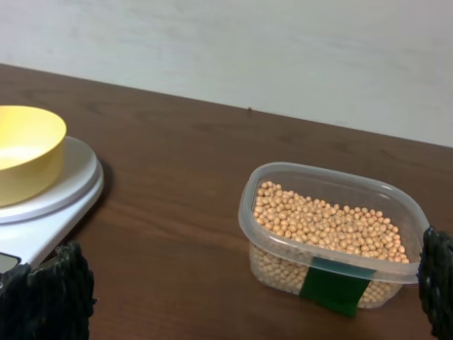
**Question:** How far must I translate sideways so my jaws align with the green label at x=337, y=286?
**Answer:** Best guess: 7.1 cm to the right.

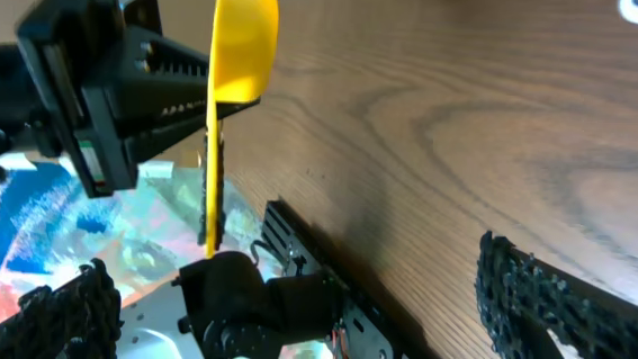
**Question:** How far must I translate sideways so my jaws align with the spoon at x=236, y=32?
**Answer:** Best guess: 2.1 cm to the left.

